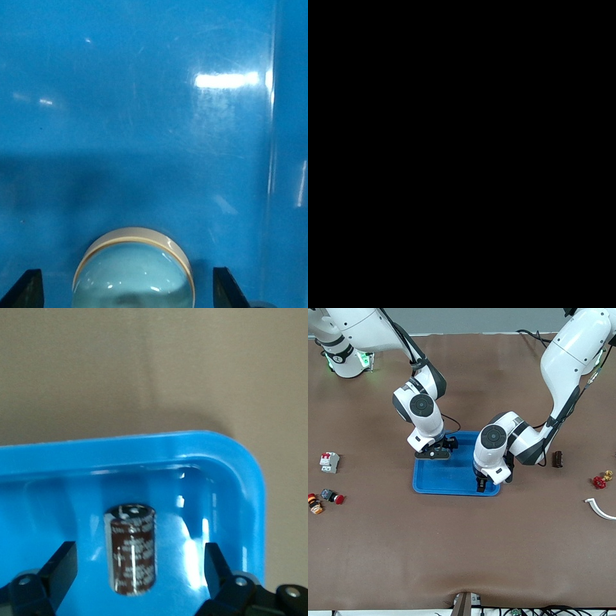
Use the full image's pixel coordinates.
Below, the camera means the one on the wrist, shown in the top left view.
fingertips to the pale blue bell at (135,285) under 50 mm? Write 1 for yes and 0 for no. 1
